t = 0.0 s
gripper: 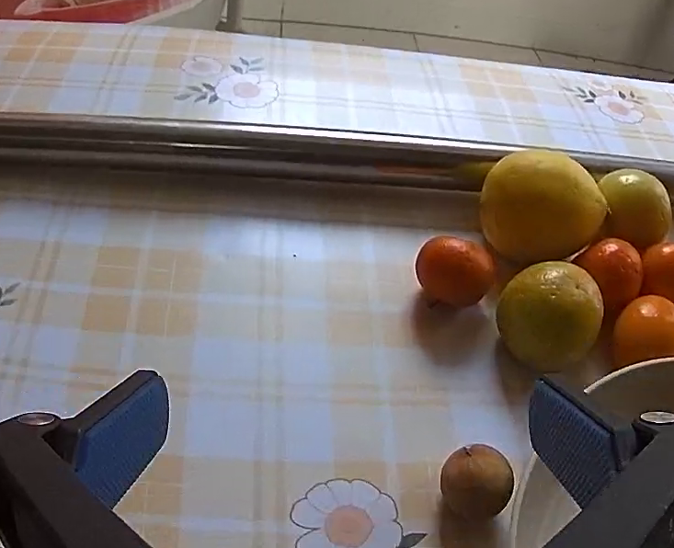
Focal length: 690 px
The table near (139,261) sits thirty centimetres from the camera.
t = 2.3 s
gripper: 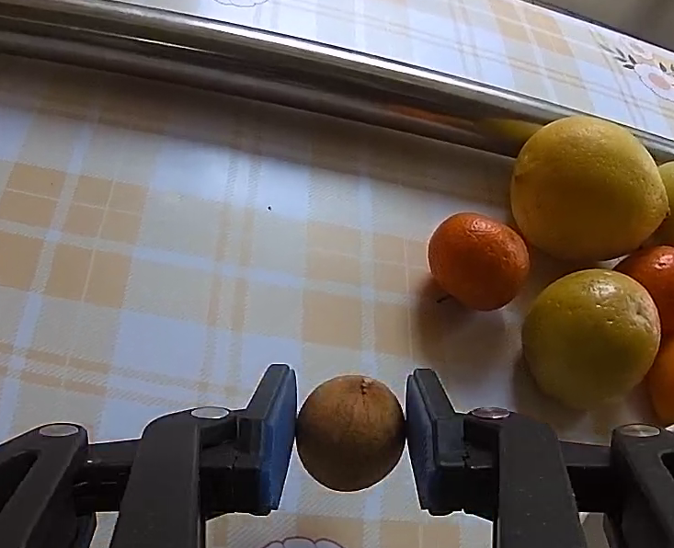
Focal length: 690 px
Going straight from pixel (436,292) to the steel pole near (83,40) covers sixteen centimetres.
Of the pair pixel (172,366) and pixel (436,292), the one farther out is pixel (436,292).
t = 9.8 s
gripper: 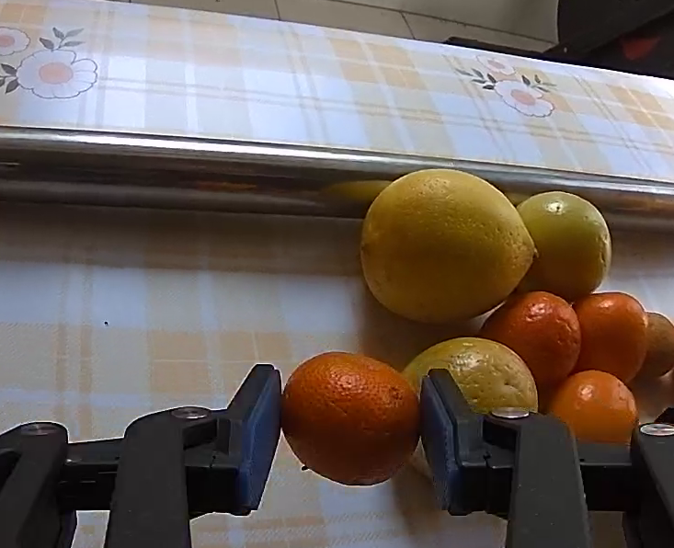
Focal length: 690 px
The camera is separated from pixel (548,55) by one hundred thirty-two centimetres.
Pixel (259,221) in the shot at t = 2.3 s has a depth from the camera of twenty-three centimetres.
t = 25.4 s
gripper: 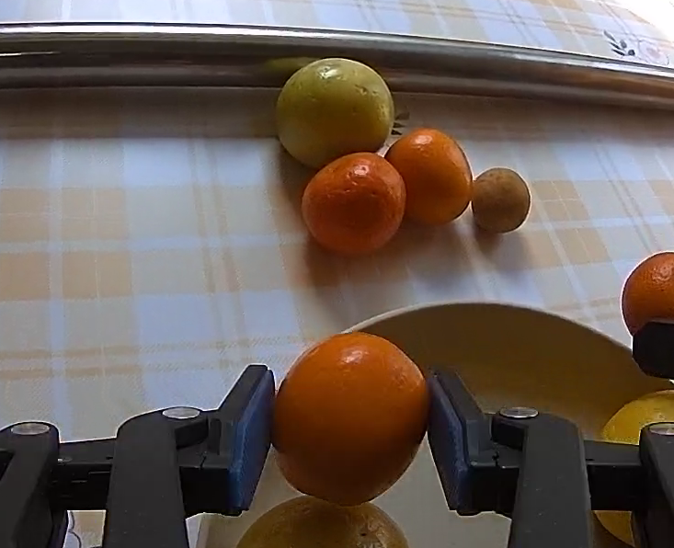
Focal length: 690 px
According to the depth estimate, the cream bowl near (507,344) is twenty-three centimetres from the camera.
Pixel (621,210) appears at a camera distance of thirty-two centimetres.
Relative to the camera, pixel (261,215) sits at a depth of twenty-six centimetres.
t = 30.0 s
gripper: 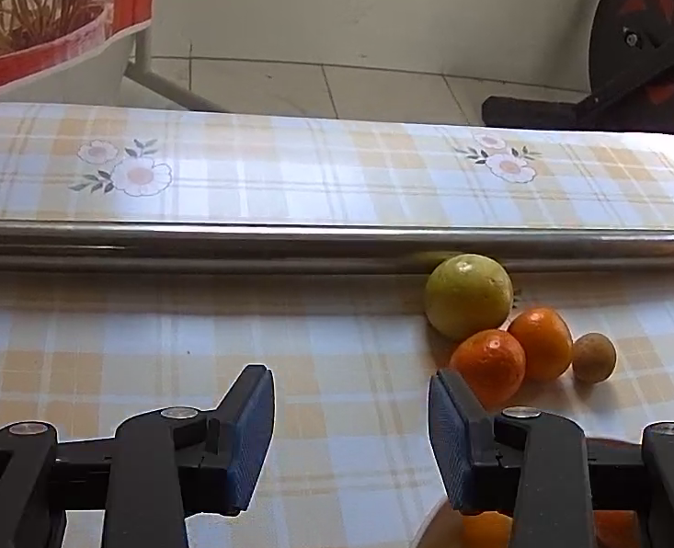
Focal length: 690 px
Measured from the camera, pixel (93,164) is forty-one centimetres away.
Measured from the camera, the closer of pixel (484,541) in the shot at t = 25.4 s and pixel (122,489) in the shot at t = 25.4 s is pixel (122,489) in the shot at t = 25.4 s.
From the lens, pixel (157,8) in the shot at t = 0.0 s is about one hundred centimetres away.
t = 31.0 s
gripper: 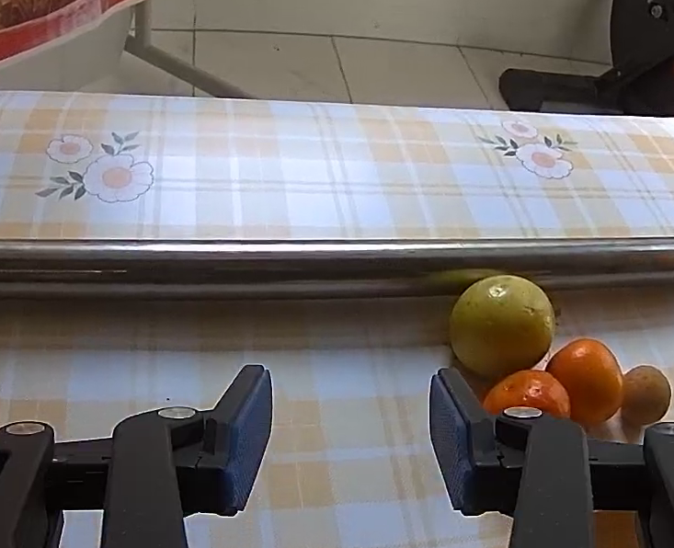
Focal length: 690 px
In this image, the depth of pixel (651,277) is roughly thirty-five centimetres.
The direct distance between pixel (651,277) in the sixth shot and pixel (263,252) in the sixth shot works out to twenty-one centimetres.
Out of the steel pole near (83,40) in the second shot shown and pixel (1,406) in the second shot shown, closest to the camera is pixel (1,406) in the second shot shown.
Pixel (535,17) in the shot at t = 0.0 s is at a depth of one hundred forty-three centimetres.
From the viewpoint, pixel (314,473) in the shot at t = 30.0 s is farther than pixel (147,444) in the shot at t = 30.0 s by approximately twenty centimetres.
